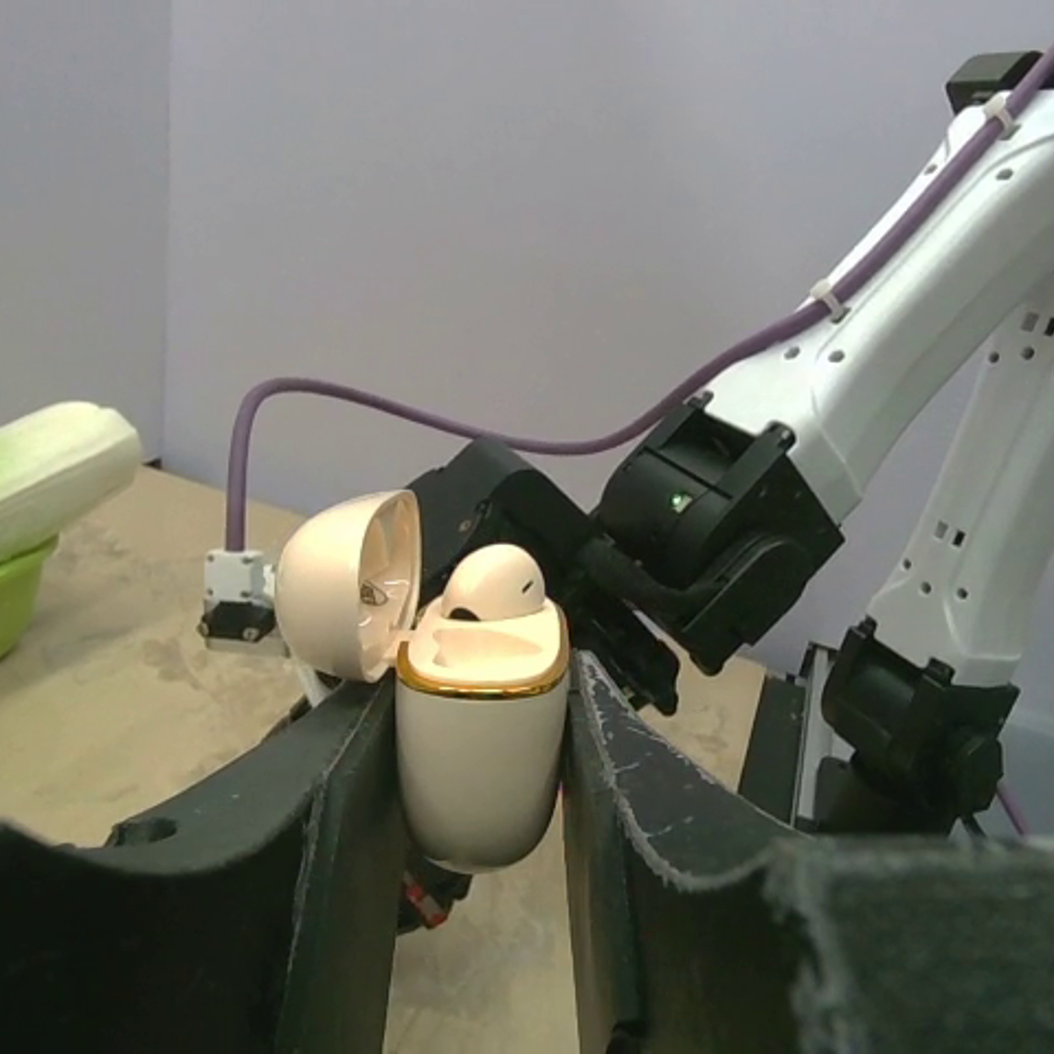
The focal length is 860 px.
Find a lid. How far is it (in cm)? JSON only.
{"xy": [343, 613], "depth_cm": 10.1}
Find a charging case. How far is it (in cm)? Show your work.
Position in the image: (477, 758)
Opposite edges: (342, 503), (550, 821)
Size in pixels = sqrt((550 - 342)^2 + (821 - 503)^2) = 380 px
Real size ≈ 4.9 cm
Distance from the camera = focal length * real size / size in pixels = 860 * 4.9 / 380 = 11.1 cm
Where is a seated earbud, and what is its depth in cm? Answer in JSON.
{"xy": [488, 580], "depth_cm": 12.7}
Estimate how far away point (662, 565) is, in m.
0.314
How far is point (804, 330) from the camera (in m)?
0.335
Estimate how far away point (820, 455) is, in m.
0.313
